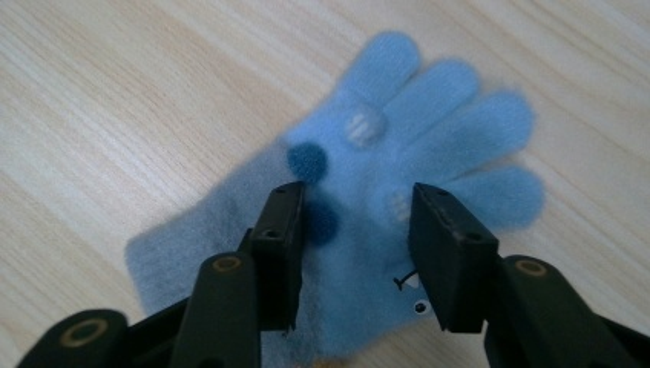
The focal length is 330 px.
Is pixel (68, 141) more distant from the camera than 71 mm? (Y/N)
Y.
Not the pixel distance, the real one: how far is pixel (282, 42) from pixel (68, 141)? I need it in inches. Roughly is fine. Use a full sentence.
The 3D distance between pixel (282, 42) and pixel (68, 141) comes to 3 in.
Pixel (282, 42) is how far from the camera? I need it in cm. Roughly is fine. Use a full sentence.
Pixel (282, 42) has a depth from the camera of 12 cm.
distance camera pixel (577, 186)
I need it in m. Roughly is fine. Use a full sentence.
The depth of pixel (577, 186) is 0.11 m.
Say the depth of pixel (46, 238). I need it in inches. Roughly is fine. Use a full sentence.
From where the picture was taken, pixel (46, 238) is about 5 in away.
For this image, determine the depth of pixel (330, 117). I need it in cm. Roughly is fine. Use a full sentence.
The depth of pixel (330, 117) is 11 cm.
